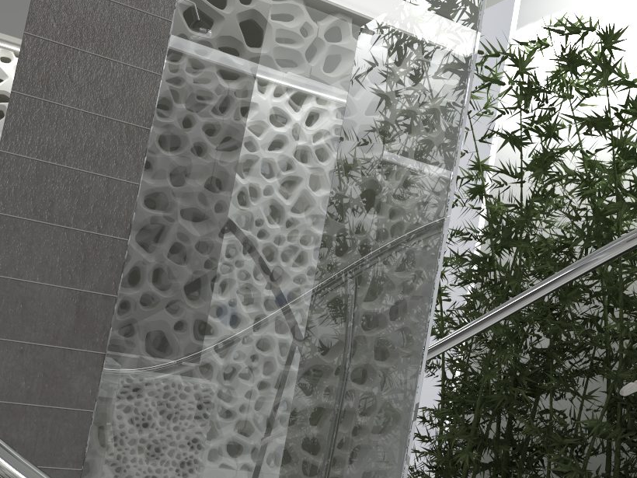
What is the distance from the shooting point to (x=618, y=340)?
4241mm

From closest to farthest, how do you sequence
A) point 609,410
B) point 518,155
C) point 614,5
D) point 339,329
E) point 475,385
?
point 339,329
point 609,410
point 475,385
point 614,5
point 518,155

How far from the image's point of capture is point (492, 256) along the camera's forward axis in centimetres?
513

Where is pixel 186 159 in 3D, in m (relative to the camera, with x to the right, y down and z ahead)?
(-0.32, -0.19, 1.66)

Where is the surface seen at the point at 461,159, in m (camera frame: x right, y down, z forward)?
(2.18, -1.21, 10.65)

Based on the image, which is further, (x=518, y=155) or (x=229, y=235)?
(x=518, y=155)

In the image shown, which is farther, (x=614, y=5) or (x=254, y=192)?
(x=614, y=5)

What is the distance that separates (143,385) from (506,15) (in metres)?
10.8

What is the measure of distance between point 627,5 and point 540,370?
9.76ft

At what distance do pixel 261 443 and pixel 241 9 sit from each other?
1091 millimetres

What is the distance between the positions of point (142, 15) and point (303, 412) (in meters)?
1.06

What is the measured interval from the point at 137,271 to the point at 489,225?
295 cm

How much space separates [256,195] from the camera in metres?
1.74

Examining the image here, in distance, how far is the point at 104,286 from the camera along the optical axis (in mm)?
1567

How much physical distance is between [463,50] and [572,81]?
3488 millimetres

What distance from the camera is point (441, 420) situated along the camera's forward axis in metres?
5.62

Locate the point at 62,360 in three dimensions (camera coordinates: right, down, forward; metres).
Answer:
(-0.57, 0.27, 1.52)

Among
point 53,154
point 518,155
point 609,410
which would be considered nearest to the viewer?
point 53,154

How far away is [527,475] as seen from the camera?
16.0 ft

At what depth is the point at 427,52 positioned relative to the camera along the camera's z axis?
6.49 ft

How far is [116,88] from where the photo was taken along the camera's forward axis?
62.6 inches

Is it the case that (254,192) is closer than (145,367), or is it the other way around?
(145,367)

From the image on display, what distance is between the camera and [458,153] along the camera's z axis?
202 centimetres
